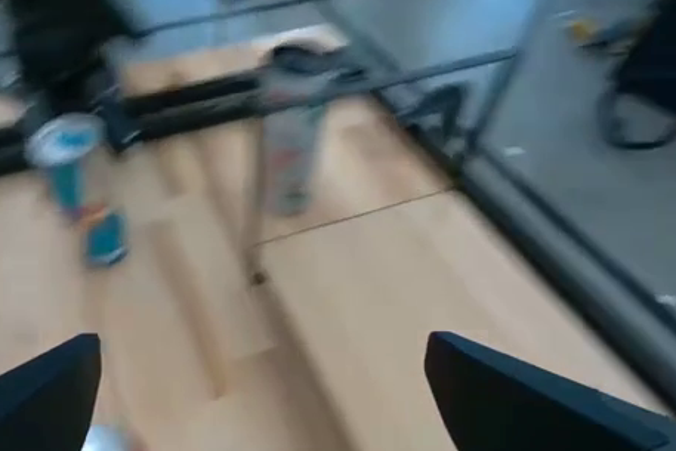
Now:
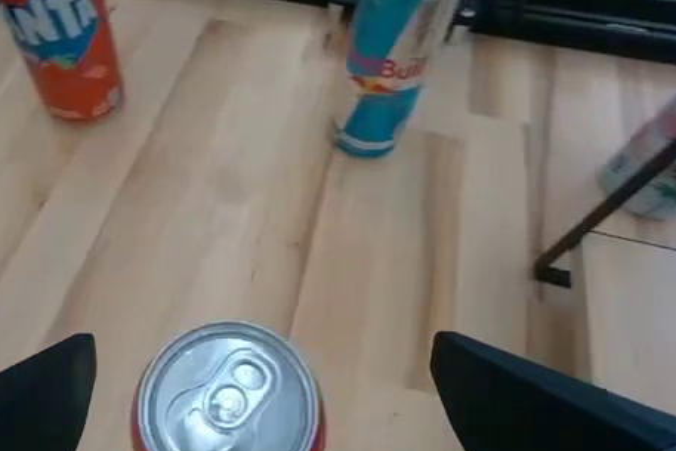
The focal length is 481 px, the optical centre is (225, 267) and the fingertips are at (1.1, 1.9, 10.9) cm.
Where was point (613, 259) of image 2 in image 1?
[278, 255]
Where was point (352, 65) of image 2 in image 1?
[68, 211]
